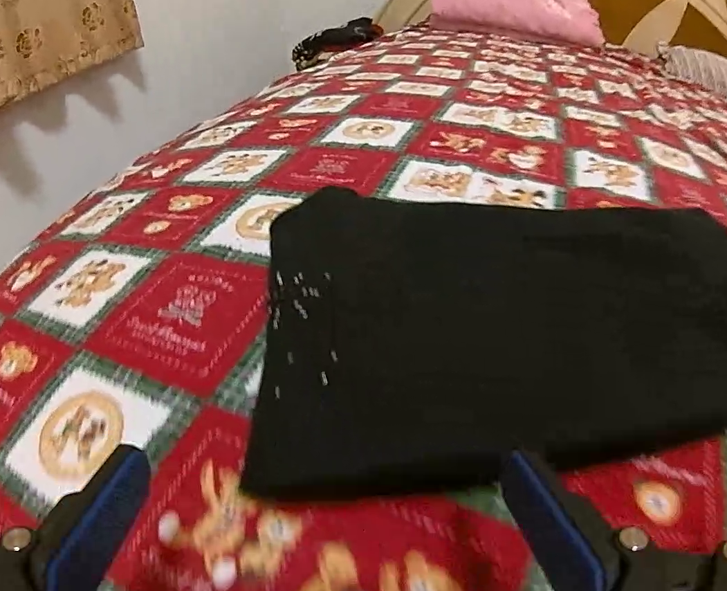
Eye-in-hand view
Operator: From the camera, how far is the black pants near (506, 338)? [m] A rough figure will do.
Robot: roughly 0.16 m
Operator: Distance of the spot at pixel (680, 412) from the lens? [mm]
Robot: roughly 130 mm
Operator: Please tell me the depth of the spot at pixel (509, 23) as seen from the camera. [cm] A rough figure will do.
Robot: roughly 106 cm
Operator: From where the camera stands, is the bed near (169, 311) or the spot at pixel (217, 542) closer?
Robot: the spot at pixel (217, 542)
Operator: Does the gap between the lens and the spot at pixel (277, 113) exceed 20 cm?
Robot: yep
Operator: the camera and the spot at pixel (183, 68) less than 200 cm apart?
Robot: yep
